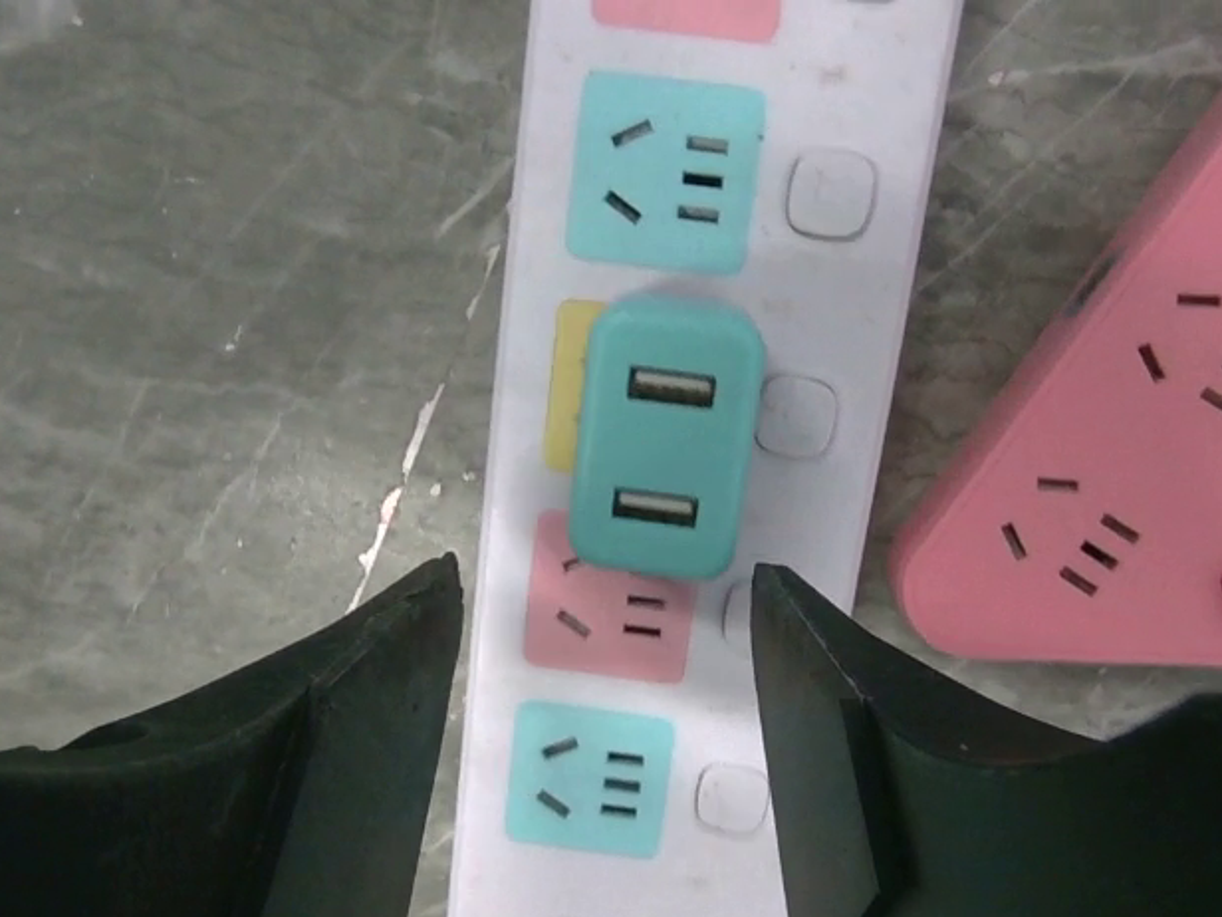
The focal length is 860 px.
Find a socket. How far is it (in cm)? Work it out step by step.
Pixel: (669, 130)
Opposite edges: (654, 269), (677, 79)
Size in pixels = √((677 - 654)² + (269 - 79)²) = 191 px
Actual size ≈ 3.4 cm
Distance from the camera = focal length × actual size / size in pixels = 860 × 3.4 / 191 = 15.3 cm
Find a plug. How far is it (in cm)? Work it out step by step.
Pixel: (675, 362)
Opposite edges: (651, 574), (682, 300)
Size in pixels = √((682 - 651)² + (574 - 300)²) = 276 px
Actual size ≈ 4.1 cm
Distance from the camera = focal length × actual size / size in pixels = 860 × 4.1 / 276 = 12.8 cm
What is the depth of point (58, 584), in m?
0.22
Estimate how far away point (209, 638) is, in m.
0.22
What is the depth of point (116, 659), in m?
0.22
